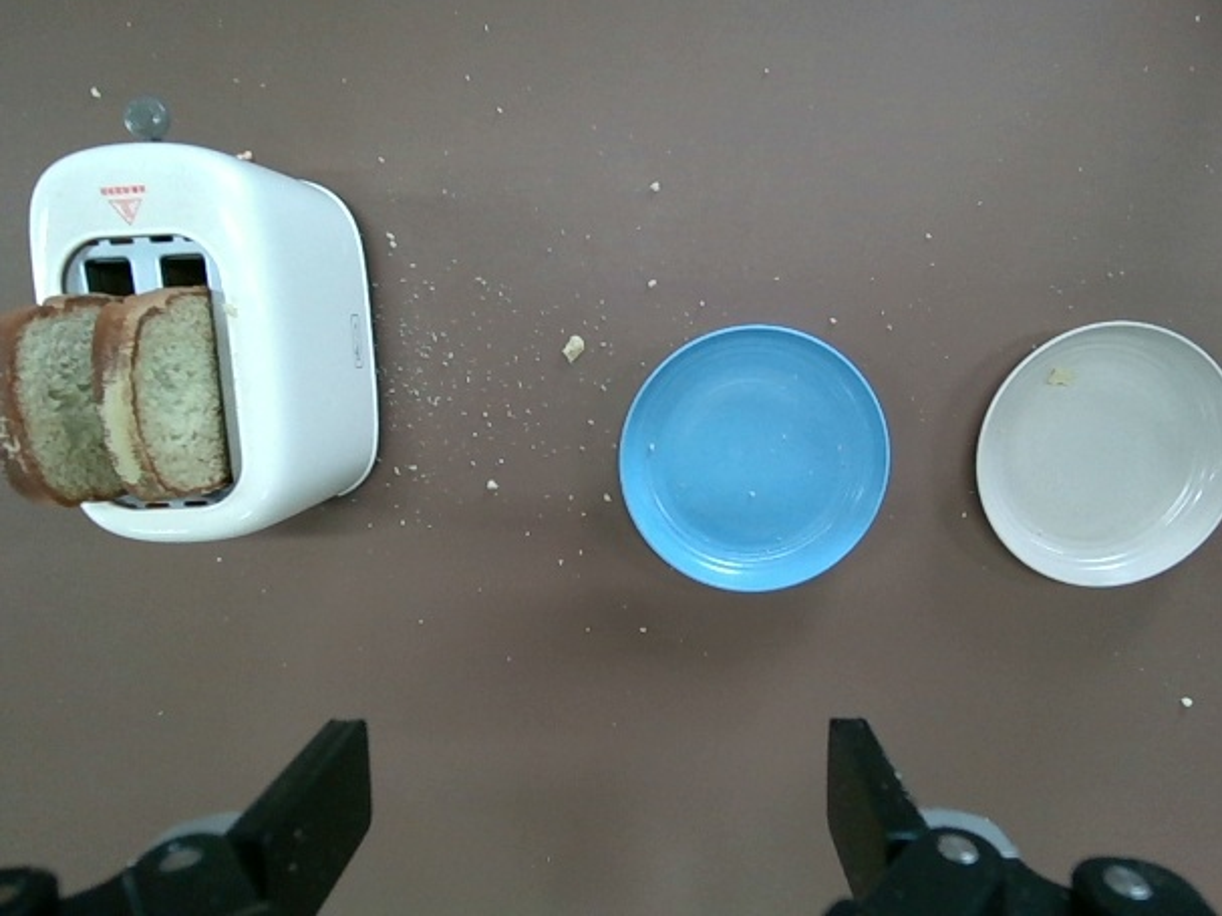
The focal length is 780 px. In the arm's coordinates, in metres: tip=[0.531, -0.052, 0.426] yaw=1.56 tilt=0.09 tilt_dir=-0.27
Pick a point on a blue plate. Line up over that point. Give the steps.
Blue plate: at (753, 462)
Spot straight below the gripper: (649, 429)
Error right in the image ≈ 0.077 m
Error up in the image ≈ -0.026 m
Image right, in the arm's axes = (cos(yaw), sin(yaw)) = (cos(1.56), sin(1.56)) = (0.011, 1.000)
Image up, in the arm's axes = (-sin(yaw), cos(yaw)) = (-1.000, 0.011)
Move = error right × image right + error up × image up = 0.077 × (0.011, 1.000) + (-0.026) × (-1.000, 0.011) = (0.027, 0.077) m
Goal = tip + move = (0.531, -0.052) + (0.027, 0.077) = (0.558, 0.025) m
Length of the move = √(0.027² + 0.077²) = 0.082 m
Already lined up (within 0.02 m)? 0.082 ≥ 0.02, so no
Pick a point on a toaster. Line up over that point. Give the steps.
Toaster: at (141, 216)
Spot straight below the gripper: (649, 429)
Error right in the image ≈ -0.266 m
Error up in the image ≈ 0.142 m
Image right, in the arm's axes = (cos(yaw), sin(yaw)) = (cos(1.56), sin(1.56)) = (0.011, 1.000)
Image up, in the arm's axes = (-sin(yaw), cos(yaw)) = (-1.000, 0.011)
Move = error right × image right + error up × image up = -0.266 × (0.011, 1.000) + 0.142 × (-1.000, 0.011) = (-0.145, -0.264) m
Goal = tip + move = (0.531, -0.052) + (-0.145, -0.264) = (0.386, -0.316) m
Length of the move = √((-0.145)² + (-0.264)²) = 0.301 m
Already lined up (within 0.02 m)? 0.301 ≥ 0.02, so no
